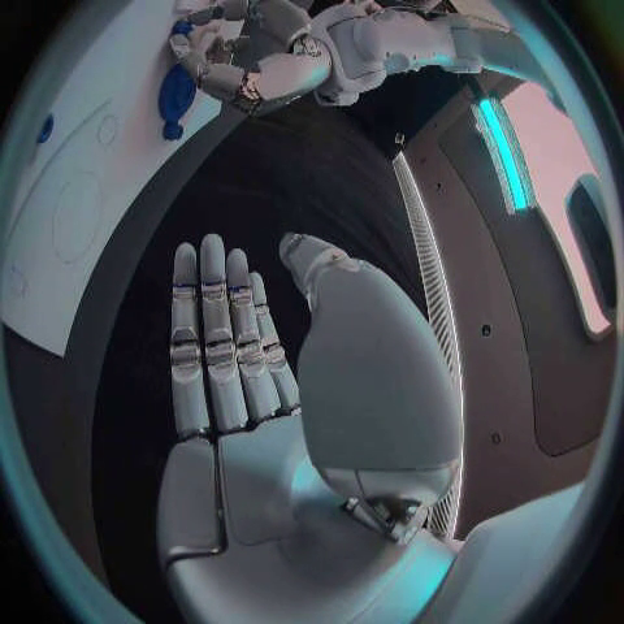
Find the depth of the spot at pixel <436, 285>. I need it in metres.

approx. 1.494 metres

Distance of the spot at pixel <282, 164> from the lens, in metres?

approx. 0.898 metres

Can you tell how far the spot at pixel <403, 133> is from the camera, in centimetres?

approx. 189.6 centimetres

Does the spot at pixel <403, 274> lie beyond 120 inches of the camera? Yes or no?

no

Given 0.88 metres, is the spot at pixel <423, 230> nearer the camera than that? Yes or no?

no

